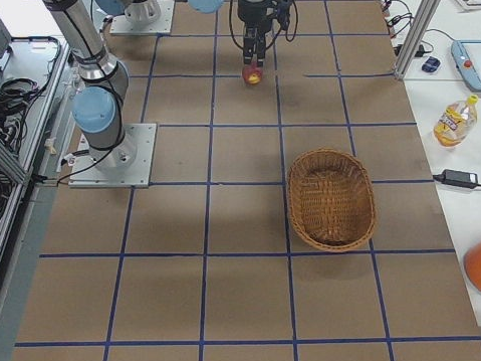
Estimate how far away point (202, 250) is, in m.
1.069
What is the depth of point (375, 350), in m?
0.933
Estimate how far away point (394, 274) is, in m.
1.030
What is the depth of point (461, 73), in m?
1.495
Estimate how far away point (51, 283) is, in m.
1.026
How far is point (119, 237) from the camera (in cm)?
109.3
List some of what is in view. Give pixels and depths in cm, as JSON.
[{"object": "small dark blue pouch", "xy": [431, 65], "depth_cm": 152.9}, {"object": "woven wicker basket", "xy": [332, 192], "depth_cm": 114.2}, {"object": "black power adapter", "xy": [457, 178], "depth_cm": 125.0}, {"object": "yellow juice bottle", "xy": [457, 120], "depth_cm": 125.3}]
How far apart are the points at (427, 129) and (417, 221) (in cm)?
45.8
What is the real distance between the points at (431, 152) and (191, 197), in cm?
87.3
